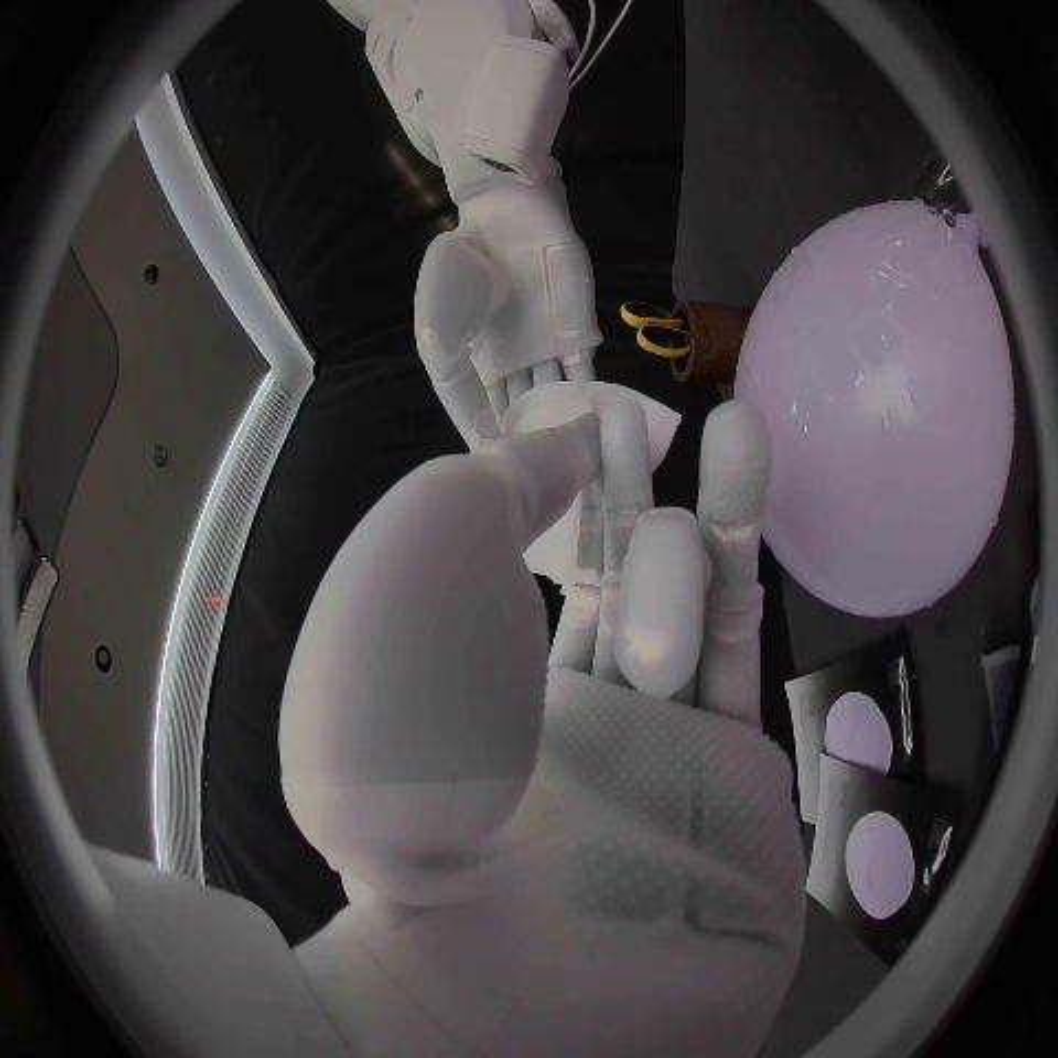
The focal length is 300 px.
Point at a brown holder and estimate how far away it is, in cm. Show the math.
Location: (717, 331)
Endpoints: (703, 384), (714, 305)
Size in the image = sqrt((714 - 703)^2 + (384 - 305)^2) = 80 px
Physical size: about 7.6 cm
Distance = focal length * physical size / size in the image = 300 * 7.6 / 80 = 28.5 cm
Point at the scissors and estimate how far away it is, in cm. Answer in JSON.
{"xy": [660, 331], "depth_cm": 28.5}
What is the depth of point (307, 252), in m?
0.773
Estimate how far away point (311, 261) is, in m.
0.803
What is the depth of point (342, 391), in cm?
101.7
